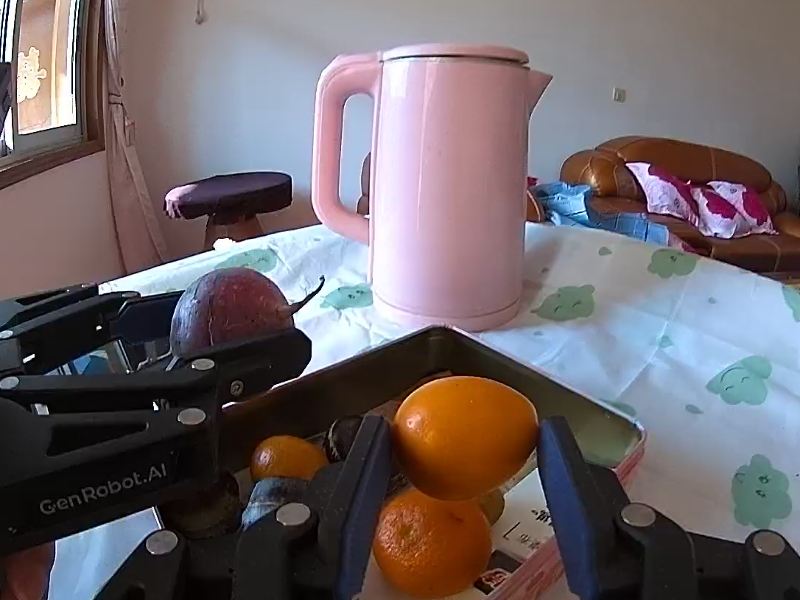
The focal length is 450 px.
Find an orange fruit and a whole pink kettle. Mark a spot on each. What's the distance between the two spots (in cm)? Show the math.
Orange fruit: at (465, 433), depth ≈ 11.1 cm
Whole pink kettle: at (446, 227), depth ≈ 34.7 cm
Gap across the image ≈ 9.7 cm
Depth gap = 34.7 - 11.1 = 23.6 cm
Total distance = √(gap across the image² + depth gap²) = √(9.7² + 23.6²) = 25.5 cm
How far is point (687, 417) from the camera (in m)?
0.278
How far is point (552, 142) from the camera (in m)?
2.582
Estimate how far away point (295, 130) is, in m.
2.131
